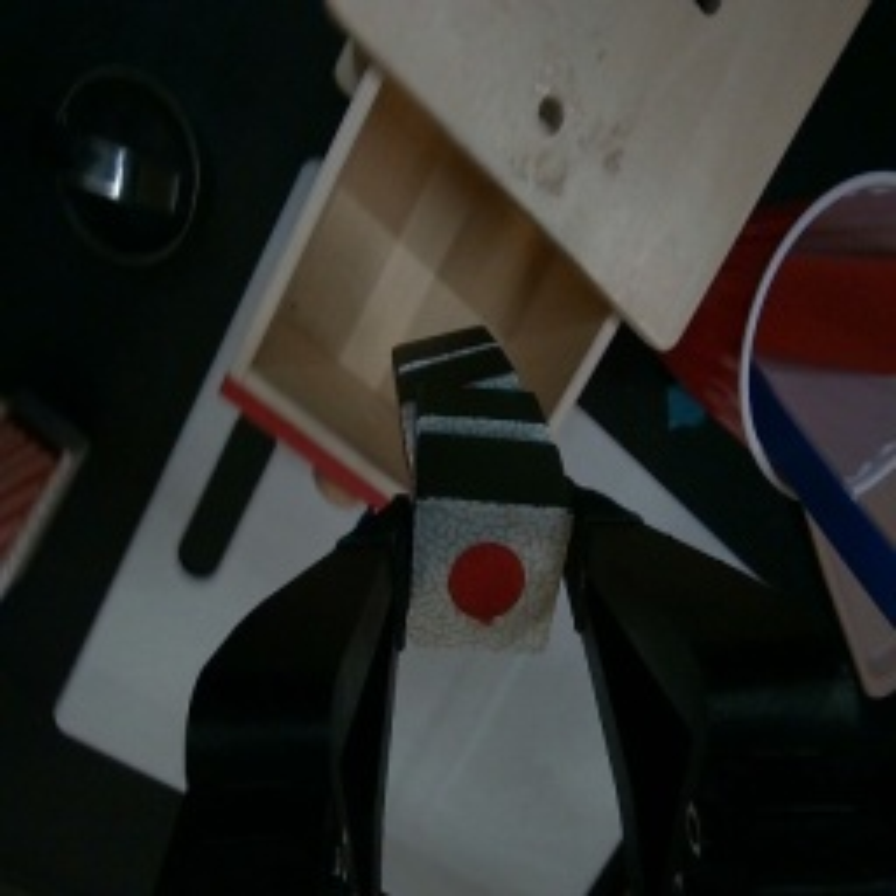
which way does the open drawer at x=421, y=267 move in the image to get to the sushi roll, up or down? down
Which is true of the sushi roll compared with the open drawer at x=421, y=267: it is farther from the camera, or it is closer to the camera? closer
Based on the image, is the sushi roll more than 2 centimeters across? yes
